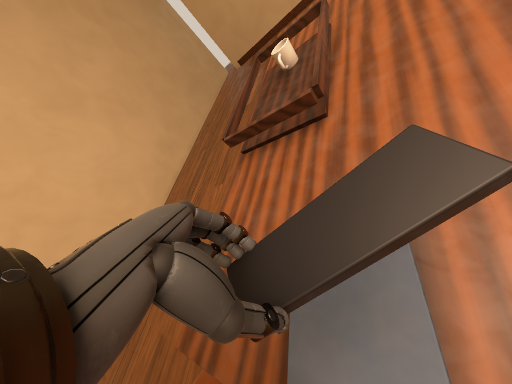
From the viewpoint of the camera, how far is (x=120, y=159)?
7.040 feet

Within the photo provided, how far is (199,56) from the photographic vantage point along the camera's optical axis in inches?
130.80

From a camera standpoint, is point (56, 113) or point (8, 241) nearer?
point (8, 241)

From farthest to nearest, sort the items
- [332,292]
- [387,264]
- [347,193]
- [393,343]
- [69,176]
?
1. [69,176]
2. [332,292]
3. [387,264]
4. [393,343]
5. [347,193]

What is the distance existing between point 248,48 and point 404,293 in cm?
384.4

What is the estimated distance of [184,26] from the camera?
3195 mm

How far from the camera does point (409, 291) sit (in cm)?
20.3

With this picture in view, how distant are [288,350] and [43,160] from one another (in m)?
2.488

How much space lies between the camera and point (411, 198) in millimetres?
102

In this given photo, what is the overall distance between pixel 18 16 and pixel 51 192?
1.674 meters

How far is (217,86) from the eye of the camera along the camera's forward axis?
351.8 cm

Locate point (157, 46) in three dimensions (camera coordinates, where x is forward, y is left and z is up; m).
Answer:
(2.751, 1.438, 2.124)

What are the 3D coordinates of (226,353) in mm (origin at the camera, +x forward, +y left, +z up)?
(332, 52, -284)

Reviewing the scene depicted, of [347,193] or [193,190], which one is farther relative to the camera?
[193,190]

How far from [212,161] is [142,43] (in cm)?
209.8

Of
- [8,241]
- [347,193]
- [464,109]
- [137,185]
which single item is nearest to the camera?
[347,193]

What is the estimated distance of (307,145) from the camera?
1.512ft

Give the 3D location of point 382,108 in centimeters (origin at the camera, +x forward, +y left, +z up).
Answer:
(36.9, -24.8, 16.3)

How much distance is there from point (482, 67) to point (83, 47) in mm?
3200

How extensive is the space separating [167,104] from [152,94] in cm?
20.9

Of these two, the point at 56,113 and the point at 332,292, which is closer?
the point at 332,292

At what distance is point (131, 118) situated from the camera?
2311mm

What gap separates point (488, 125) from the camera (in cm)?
24.6
